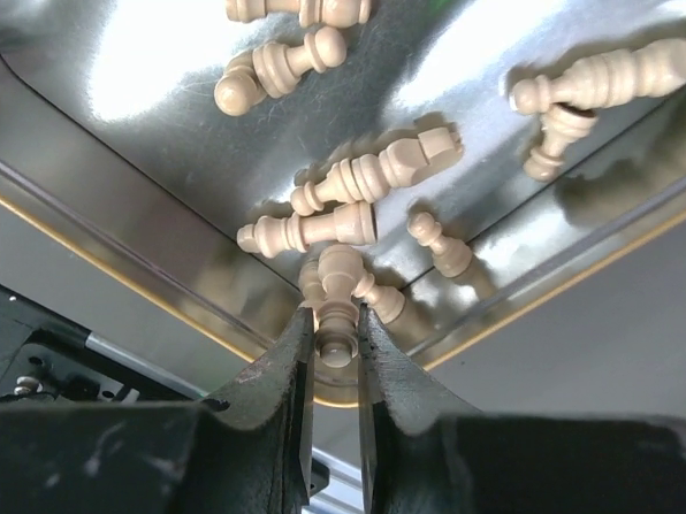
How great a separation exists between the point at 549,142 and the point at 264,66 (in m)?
0.10

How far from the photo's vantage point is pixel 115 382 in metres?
0.25

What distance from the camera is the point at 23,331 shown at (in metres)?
0.24

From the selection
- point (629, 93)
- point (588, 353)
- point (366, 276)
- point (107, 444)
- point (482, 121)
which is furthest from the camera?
point (588, 353)

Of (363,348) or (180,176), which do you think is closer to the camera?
(363,348)

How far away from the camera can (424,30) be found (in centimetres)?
14.5

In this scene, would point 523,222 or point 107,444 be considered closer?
point 107,444

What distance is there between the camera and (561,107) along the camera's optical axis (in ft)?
0.47

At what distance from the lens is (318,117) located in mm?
163

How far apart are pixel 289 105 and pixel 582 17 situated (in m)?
0.10

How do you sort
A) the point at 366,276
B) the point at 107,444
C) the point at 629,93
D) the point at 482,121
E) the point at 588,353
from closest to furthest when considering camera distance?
the point at 107,444
the point at 629,93
the point at 482,121
the point at 366,276
the point at 588,353

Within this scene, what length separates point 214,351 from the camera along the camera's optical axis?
0.24 metres

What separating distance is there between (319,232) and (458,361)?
116mm

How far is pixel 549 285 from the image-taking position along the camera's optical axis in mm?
141

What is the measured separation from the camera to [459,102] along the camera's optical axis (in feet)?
0.52

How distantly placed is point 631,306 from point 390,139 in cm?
14.5

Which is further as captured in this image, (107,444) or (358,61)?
(358,61)

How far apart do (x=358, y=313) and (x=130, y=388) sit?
0.569 feet

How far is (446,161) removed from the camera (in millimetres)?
159

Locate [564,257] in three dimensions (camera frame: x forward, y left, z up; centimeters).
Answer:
(14.4, -7.1, 0.0)

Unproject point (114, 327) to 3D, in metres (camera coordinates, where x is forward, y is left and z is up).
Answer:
(0.236, 0.119, -0.037)

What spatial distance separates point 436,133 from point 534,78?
35 mm

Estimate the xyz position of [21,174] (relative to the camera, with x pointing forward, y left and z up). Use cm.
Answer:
(13.8, 9.8, 2.5)
